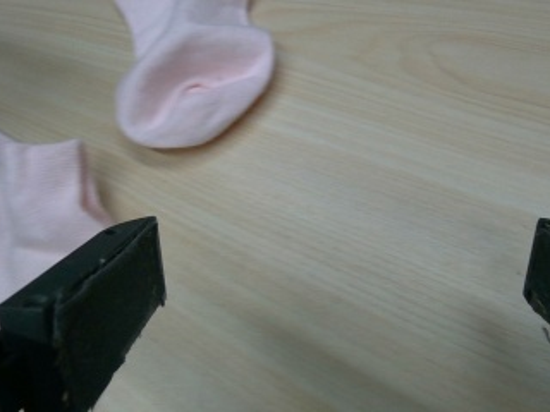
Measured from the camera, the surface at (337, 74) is 17 cm away.
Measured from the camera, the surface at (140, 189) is 16 cm away.
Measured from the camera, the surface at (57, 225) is 14 cm away.
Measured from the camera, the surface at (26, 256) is 15 cm away.
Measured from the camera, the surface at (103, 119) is 19 cm away.
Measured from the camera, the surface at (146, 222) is 8 cm away.
